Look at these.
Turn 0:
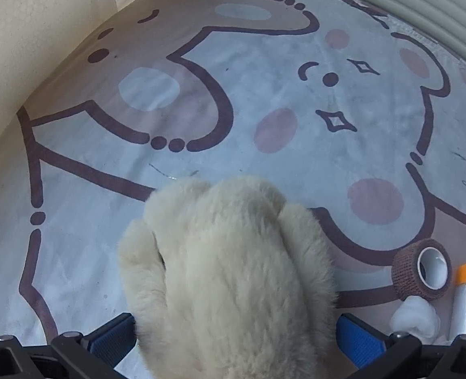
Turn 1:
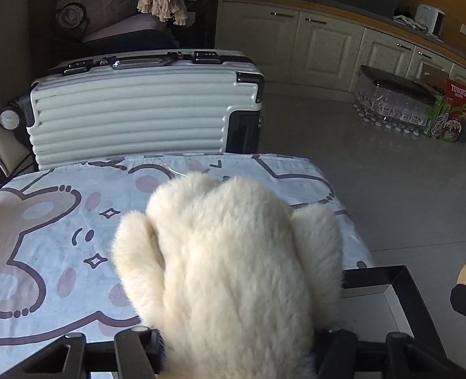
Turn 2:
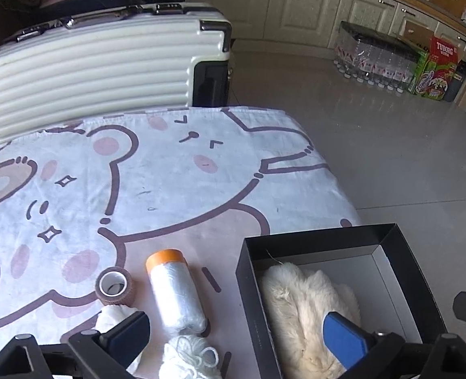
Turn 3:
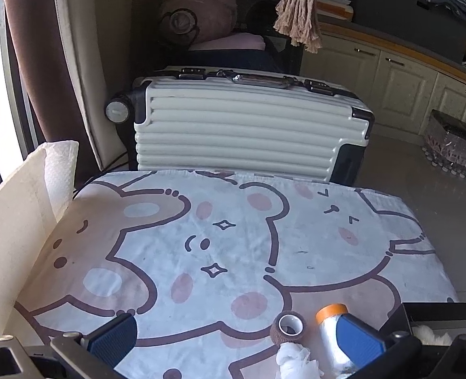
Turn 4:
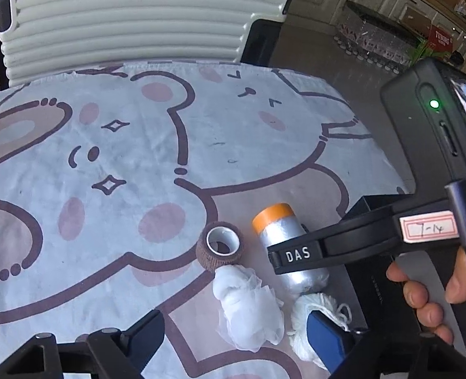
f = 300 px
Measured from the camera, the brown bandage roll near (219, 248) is 27.1 cm away.
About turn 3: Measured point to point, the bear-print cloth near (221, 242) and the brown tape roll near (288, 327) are 18.1 cm apart.
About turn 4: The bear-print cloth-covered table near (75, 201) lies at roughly 29.0 cm from the camera.
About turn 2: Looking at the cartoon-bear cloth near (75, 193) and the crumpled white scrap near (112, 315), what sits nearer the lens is the crumpled white scrap.
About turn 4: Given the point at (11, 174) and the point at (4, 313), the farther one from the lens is the point at (11, 174).
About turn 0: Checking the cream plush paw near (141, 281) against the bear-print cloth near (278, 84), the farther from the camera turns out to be the bear-print cloth.
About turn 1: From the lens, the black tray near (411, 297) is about 34.3 cm away.
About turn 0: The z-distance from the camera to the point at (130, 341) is 12.1 cm.
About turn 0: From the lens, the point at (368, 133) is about 24.6 cm away.
